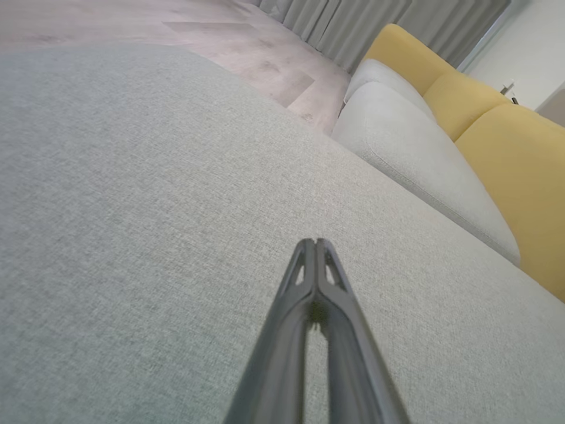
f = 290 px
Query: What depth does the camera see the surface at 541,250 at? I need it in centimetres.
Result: approx. 69.5 centimetres
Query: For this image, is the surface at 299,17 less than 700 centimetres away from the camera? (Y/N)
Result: Y
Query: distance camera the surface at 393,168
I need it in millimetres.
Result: approx. 625 millimetres
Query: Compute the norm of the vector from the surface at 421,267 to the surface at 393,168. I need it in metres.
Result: approx. 0.401 metres
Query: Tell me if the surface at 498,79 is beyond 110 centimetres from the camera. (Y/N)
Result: Y
